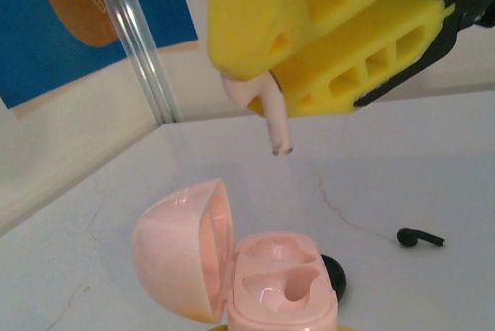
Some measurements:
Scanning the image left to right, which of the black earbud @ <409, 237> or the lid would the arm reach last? the black earbud
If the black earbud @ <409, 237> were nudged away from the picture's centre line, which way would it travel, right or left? right
